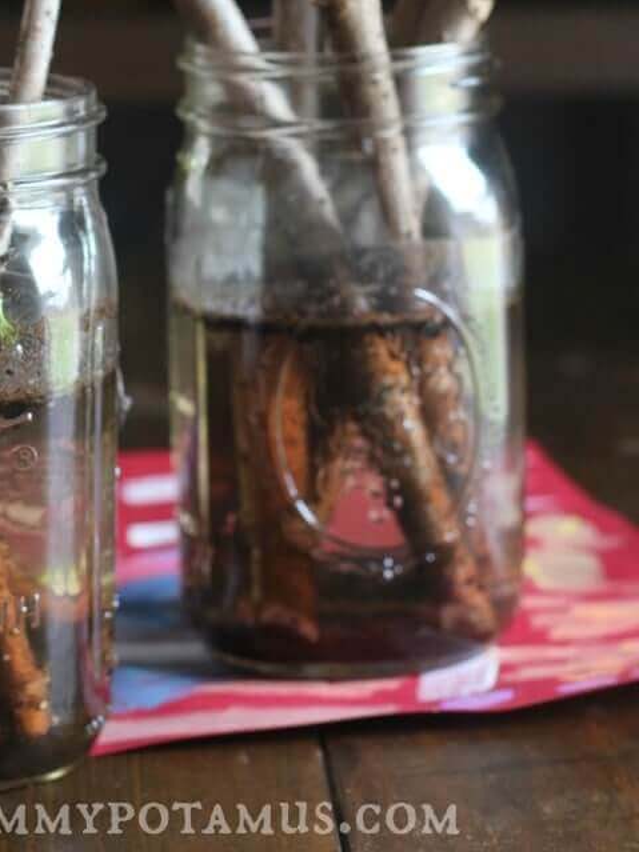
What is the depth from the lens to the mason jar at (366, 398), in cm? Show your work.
Edge pixels: (331, 56), (327, 676)
True size across the view ≈ 16.1 cm
Size in pixels = √((331 - 327)² + (676 - 56)²) = 620 px
Focal length ≈ 3580 px
Distance = focal length × true size / size in pixels = 3580 × 16.1 / 620 = 93.0 cm
